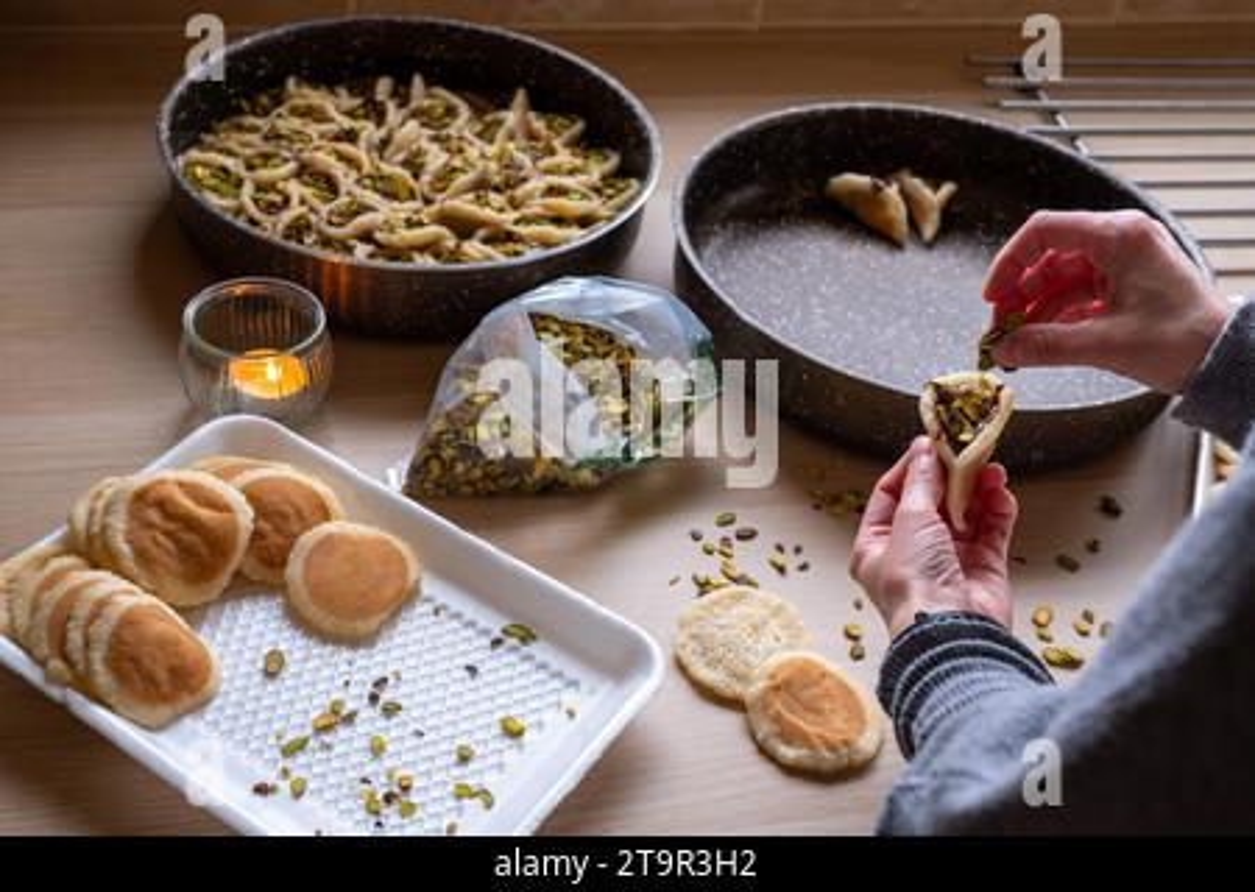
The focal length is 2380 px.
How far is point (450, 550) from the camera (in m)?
1.116
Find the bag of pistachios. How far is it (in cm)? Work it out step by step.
Location: (564, 391)
Endpoints: (411, 461), (706, 330)
Apparent size = √((706 − 411)² + (461 − 330)²) = 323 px
Actual size ≈ 15.9 cm
Depth = focal length × actual size ÷ apparent size = 2380 × 15.9 ÷ 323 = 117.2 cm
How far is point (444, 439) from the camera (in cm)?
115.3
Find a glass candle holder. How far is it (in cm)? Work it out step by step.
Location: (255, 349)
Endpoints: (185, 333), (330, 369)
Apparent size = √((330 − 185)² + (369 − 333)²) = 149 px
Actual size ≈ 7.4 cm
Depth = focal length × actual size ÷ apparent size = 2380 × 7.4 ÷ 149 = 118.2 cm
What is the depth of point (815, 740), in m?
1.061
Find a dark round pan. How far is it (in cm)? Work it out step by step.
Location: (882, 288)
Endpoints: (676, 193), (1161, 400)
Apparent size = √((1161 − 676)² + (400 − 193)²) = 527 px
Actual size ≈ 29.3 cm
Depth = focal length × actual size ÷ apparent size = 2380 × 29.3 ÷ 527 = 132.3 cm
